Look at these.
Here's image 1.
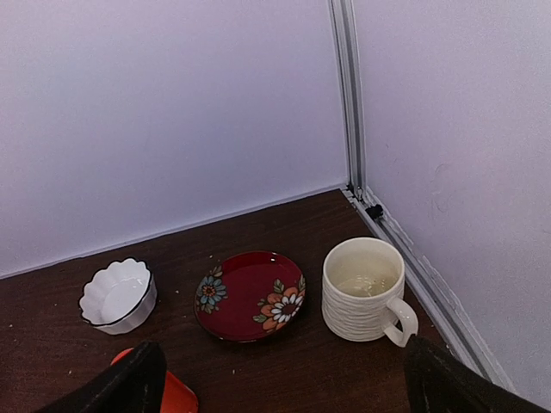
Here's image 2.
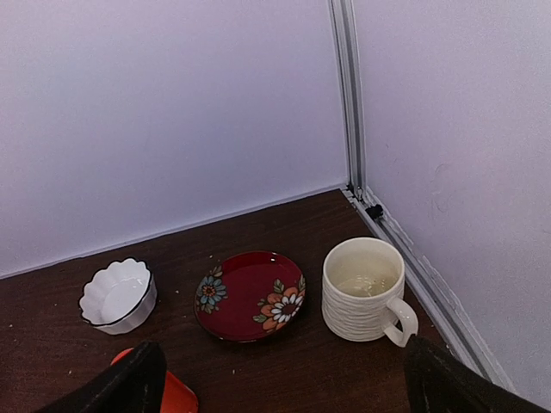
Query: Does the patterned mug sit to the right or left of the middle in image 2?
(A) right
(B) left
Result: (A) right
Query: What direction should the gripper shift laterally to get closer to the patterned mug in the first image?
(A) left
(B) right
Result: (B) right
